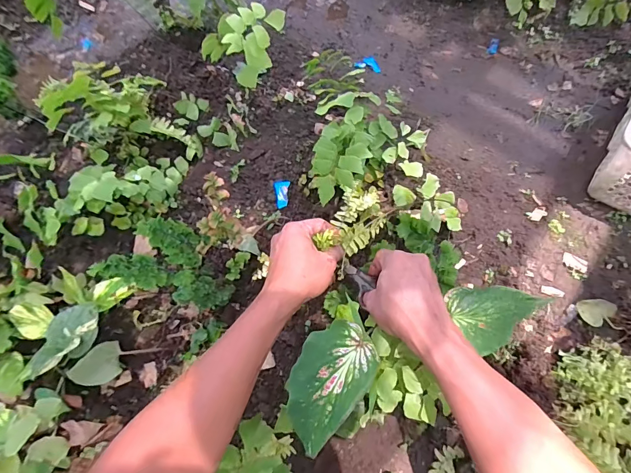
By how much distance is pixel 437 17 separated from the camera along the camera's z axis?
83.2cm

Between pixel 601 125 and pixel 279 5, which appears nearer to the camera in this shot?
pixel 601 125

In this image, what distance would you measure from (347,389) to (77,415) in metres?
0.41

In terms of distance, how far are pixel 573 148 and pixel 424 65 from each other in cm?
35.4

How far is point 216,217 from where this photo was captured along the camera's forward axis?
490 mm

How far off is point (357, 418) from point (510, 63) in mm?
758

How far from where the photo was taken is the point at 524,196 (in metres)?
0.59

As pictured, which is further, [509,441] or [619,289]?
[619,289]

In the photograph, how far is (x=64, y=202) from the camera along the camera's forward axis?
56.5 cm

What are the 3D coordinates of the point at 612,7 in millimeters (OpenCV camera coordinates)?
(594, -459, 675)

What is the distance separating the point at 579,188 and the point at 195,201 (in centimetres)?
67.2

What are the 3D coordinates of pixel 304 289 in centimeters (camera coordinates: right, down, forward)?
(-1.0, 5.7, 40.3)

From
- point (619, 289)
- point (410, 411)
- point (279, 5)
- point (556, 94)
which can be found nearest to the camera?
point (410, 411)

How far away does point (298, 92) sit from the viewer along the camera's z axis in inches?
27.68

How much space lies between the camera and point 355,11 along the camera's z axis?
0.87m

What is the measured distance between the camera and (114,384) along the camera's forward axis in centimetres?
54.9

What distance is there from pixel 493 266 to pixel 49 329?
2.046ft

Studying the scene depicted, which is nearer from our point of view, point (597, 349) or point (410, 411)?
point (410, 411)

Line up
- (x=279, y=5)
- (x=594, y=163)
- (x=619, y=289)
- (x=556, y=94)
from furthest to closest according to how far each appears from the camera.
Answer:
(x=279, y=5)
(x=556, y=94)
(x=594, y=163)
(x=619, y=289)

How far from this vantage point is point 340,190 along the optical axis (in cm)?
54.9

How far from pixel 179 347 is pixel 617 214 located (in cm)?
72.7

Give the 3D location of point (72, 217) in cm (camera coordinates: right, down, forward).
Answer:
(-34.1, -2.7, 56.8)

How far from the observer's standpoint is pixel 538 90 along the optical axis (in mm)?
707
